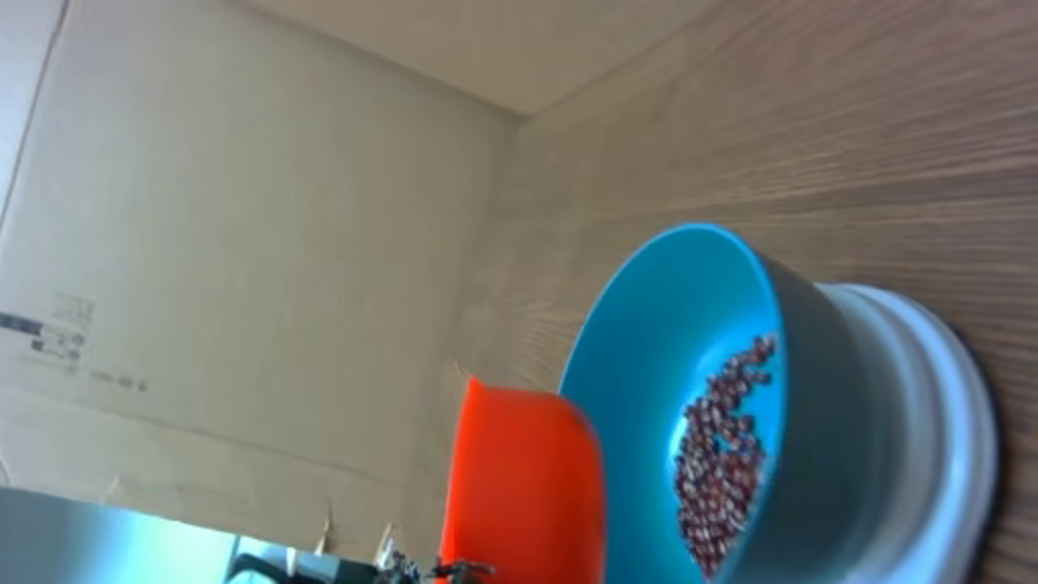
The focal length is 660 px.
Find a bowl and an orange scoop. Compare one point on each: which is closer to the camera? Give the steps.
Bowl: pixel (701, 294), depth ≈ 30.2 cm
Orange scoop: pixel (524, 507), depth ≈ 11.9 cm
Comparison: 11.9 < 30.2
Closer: orange scoop
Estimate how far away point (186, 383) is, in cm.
99.0
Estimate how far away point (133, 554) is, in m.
3.471
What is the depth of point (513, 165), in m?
0.975
